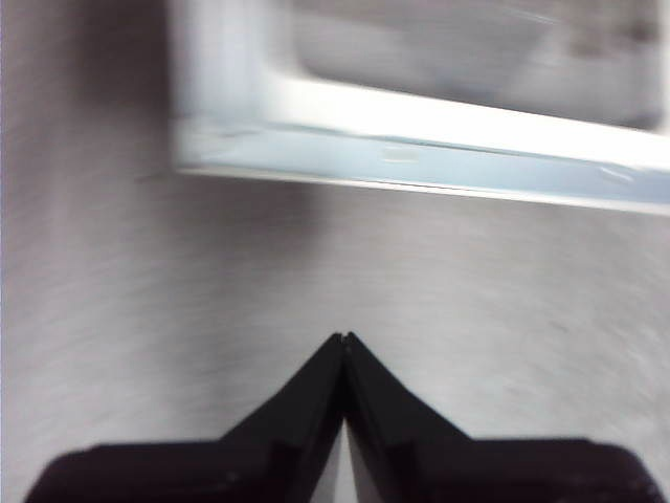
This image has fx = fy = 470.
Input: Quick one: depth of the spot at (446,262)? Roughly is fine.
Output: The depth of the spot at (446,262) is 26 cm.
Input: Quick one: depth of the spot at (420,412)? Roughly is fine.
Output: The depth of the spot at (420,412) is 9 cm.
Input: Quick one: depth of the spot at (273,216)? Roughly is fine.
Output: The depth of the spot at (273,216) is 23 cm.
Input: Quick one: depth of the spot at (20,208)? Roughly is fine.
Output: The depth of the spot at (20,208) is 19 cm.
